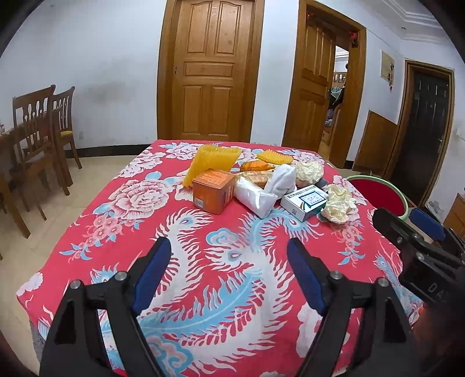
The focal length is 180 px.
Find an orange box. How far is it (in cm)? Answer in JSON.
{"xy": [212, 187], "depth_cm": 22.9}
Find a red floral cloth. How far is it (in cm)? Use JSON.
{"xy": [228, 309], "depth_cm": 13.4}
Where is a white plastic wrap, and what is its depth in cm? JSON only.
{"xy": [339, 203], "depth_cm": 23.3}
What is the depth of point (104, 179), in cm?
134.5
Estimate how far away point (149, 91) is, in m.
1.443
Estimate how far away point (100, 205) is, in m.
0.233
